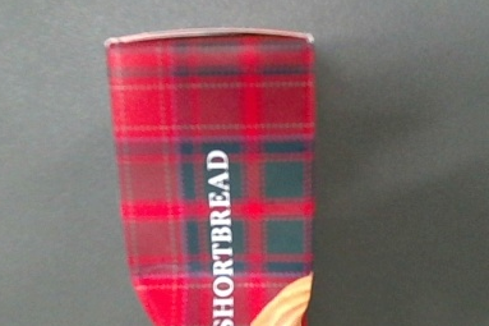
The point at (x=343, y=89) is 0.0 cm above the table.
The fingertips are 5.4 cm off the table.
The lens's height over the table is 20.3 cm.
